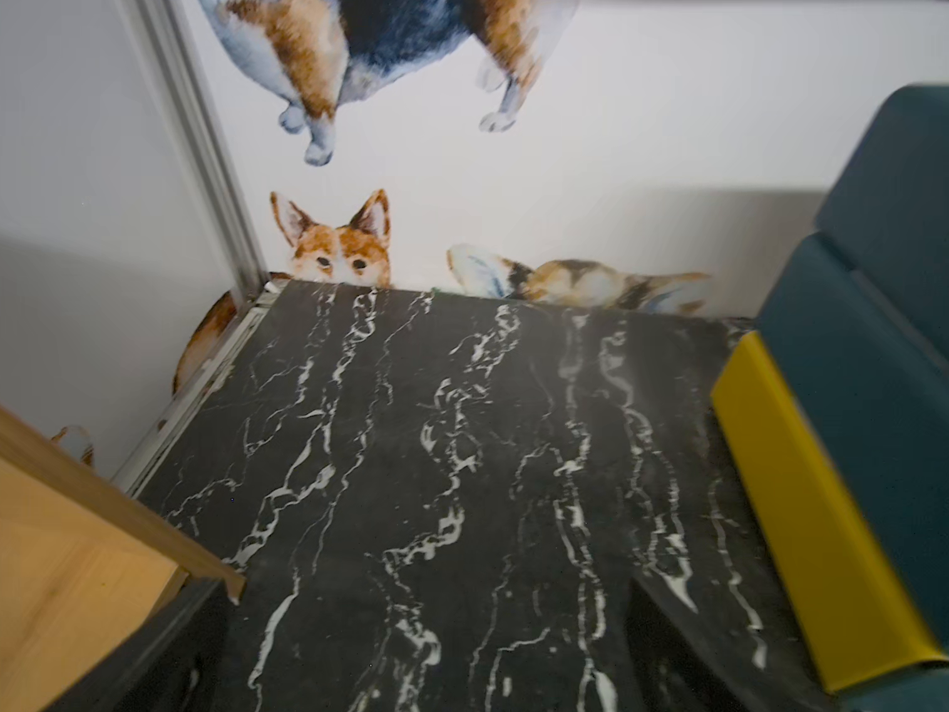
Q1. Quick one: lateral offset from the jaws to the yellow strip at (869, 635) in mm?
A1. 209 millimeters to the right

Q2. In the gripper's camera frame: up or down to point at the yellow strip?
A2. down

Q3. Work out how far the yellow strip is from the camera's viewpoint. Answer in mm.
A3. 199 millimeters

